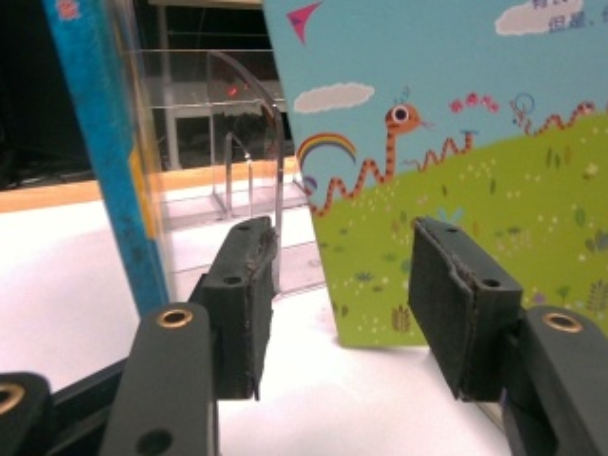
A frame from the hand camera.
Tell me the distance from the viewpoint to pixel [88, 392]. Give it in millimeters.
65 mm
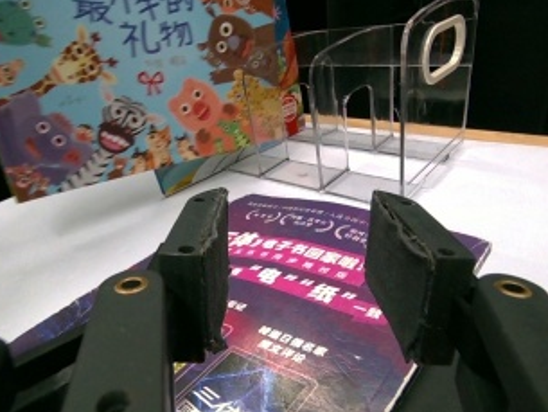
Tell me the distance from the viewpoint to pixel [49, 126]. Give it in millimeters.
335 mm
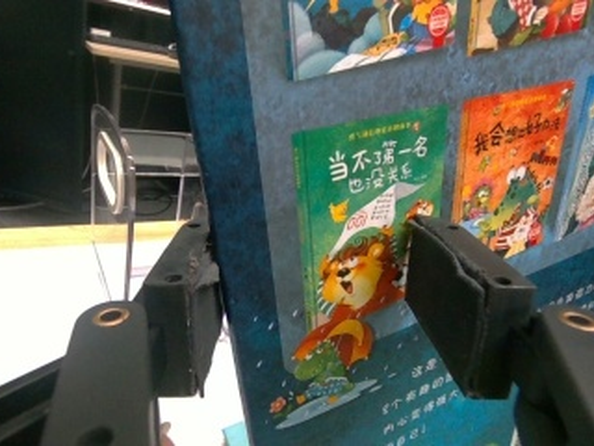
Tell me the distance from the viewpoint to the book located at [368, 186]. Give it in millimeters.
93 mm
